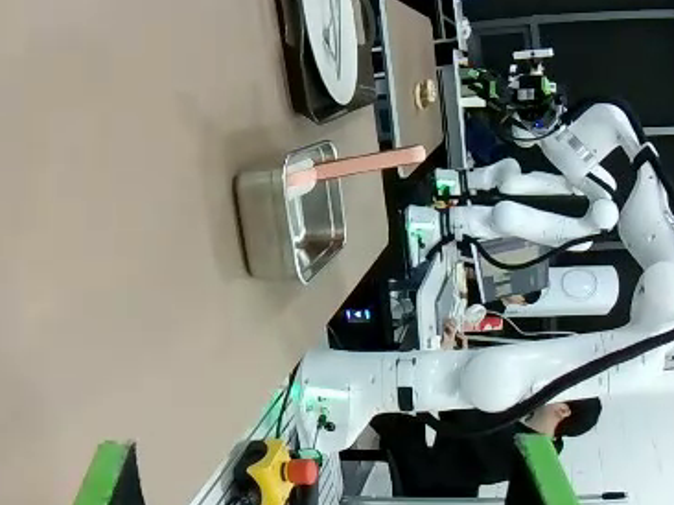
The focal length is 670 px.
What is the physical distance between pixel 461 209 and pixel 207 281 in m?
1.806

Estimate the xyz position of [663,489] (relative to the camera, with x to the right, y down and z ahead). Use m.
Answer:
(1.726, 1.227, 3.076)

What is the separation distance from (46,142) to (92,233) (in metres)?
0.069

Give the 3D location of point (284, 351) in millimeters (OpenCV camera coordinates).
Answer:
(-57, 107, 718)

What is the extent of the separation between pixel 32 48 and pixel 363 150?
796 mm

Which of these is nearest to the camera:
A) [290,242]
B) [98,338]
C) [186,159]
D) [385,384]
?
[98,338]

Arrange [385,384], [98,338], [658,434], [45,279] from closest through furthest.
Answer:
[45,279] → [98,338] → [385,384] → [658,434]

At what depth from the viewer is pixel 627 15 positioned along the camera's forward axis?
4.090 metres

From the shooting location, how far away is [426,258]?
232.5cm

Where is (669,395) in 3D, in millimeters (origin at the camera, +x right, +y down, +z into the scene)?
(2193, 923, 3965)

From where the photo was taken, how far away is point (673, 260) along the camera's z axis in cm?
104.0

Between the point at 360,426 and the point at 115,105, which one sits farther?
the point at 360,426

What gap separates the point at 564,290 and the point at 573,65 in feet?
5.138

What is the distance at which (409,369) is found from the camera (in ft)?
3.707

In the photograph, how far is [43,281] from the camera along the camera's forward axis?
0.361 m

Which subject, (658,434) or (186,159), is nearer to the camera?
(186,159)

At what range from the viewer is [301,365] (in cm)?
115.0

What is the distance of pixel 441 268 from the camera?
8.651ft

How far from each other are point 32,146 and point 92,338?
0.127m

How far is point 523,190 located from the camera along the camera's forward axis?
291.9 cm

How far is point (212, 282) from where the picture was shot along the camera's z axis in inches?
22.43

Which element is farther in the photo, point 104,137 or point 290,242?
point 290,242

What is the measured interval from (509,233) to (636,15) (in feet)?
9.380
